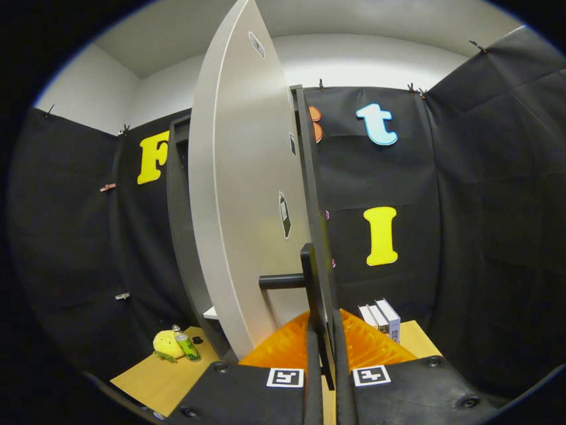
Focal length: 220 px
The distance between the camera and the spot at pixel (344, 99) comes out to 93 centimetres.
In camera coordinates, the small green bottle at (186, 346) has a depth of 62 centimetres.
The spot at pixel (342, 91) has a depth from the camera of 93 centimetres.
The distance of the small green bottle at (186, 346) from the spot at pixel (379, 168) is about 119 centimetres.
From the lens, the spot at pixel (213, 145) is about 9 centimetres away.
The actual distance between the spot at pixel (344, 99) and the spot at pixel (342, 91) is close to 6 centimetres.
From where the picture was taken, the spot at pixel (369, 158) is about 90 centimetres away.
